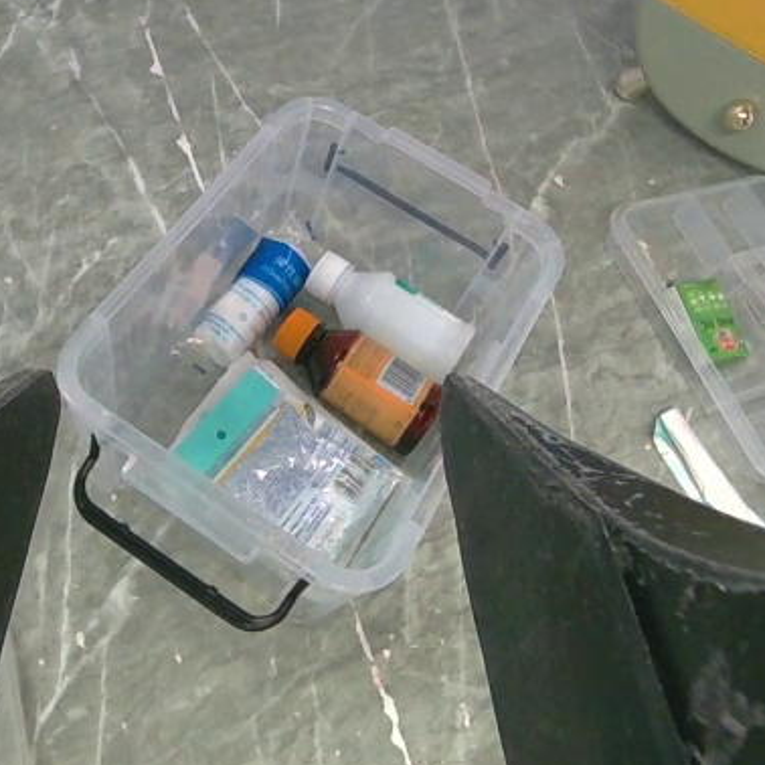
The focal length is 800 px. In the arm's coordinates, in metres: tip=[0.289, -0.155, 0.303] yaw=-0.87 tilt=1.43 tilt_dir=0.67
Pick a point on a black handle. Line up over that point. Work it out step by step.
Black handle: pixel (205, 593)
Spot straight below the gripper: (187, 639)
Gap right in the image ~ 0.003 m
Gap up in the image ~ 0.008 m
Image right, in the arm's axes = (cos(yaw), sin(yaw)) = (cos(-0.87), sin(-0.87)) = (0.645, -0.764)
Image up, in the arm's axes = (-sin(yaw), cos(yaw)) = (0.764, 0.645)
Move = gap right * image right + gap up * image up = 0.003 * (0.645, -0.764) + 0.008 * (0.764, 0.645) = (0.008, 0.003) m
New position = tip + move = (0.289, -0.155) + (0.008, 0.003) = (0.297, -0.152) m
Length of the move = sqrt(0.008**2 + 0.003**2) = 0.009 m
Lined up already (within 0.02 m)? 0.009 < 0.02, so yes
